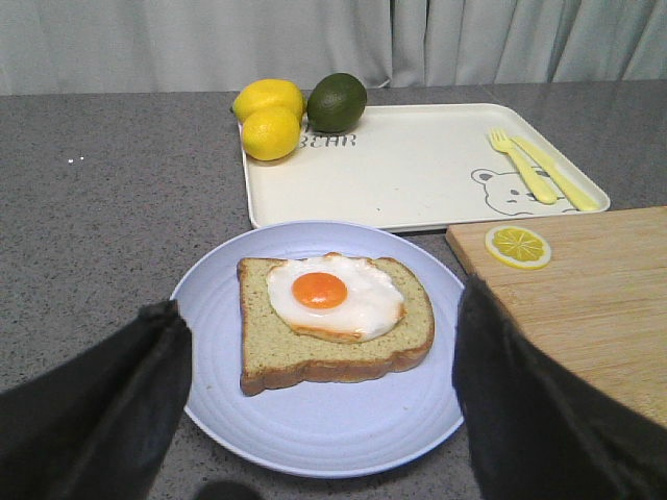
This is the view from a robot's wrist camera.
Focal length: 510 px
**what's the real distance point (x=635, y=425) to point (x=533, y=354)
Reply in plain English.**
The 3D distance between point (x=635, y=425) and point (x=533, y=354) comes to 18mm.

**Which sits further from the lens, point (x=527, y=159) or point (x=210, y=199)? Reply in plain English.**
Of point (x=210, y=199) and point (x=527, y=159), the one sitting further away is point (x=527, y=159).

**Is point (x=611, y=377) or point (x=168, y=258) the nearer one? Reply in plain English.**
Of point (x=611, y=377) and point (x=168, y=258), the camera is closer to point (x=611, y=377).

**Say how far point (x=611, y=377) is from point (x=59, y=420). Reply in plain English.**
The segment joining point (x=611, y=377) and point (x=59, y=420) has a length of 372mm.

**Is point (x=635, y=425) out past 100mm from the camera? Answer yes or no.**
no

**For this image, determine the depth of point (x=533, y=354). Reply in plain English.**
The distance between the lens and point (x=533, y=354) is 86mm.

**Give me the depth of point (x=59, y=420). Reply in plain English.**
Point (x=59, y=420) is at a depth of 67mm.

